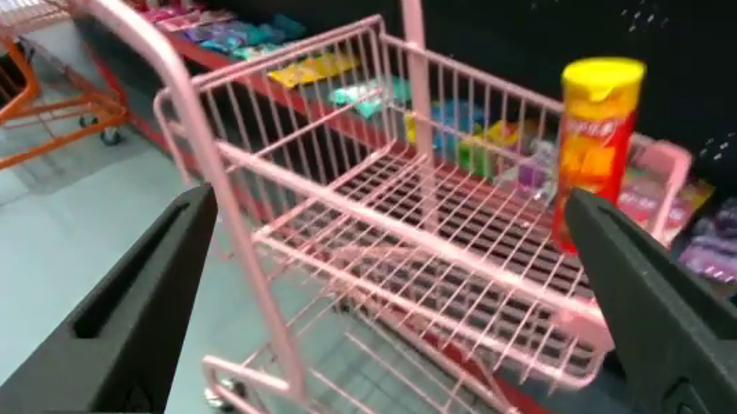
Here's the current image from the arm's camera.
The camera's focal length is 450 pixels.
> Need depth of the can at (592, 140) from the camera.
43.1 centimeters
> Which is nearer in depth, pixel (98, 32) or pixel (86, 244)?
pixel (86, 244)
> Between pixel (500, 398) and pixel (653, 284), what's closest to the camera?
pixel (653, 284)
